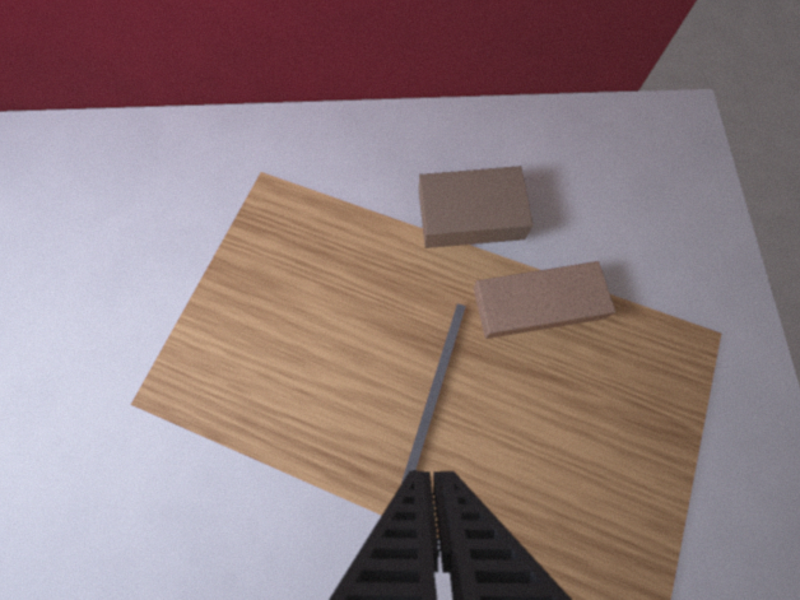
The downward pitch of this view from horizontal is 72°.
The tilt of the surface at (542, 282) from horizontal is 0°.
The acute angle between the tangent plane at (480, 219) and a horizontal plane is 0°.
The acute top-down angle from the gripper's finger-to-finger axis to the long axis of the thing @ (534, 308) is 10°.
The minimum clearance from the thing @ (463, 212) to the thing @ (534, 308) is 4.1 cm.
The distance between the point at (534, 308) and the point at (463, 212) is 11.0 cm.
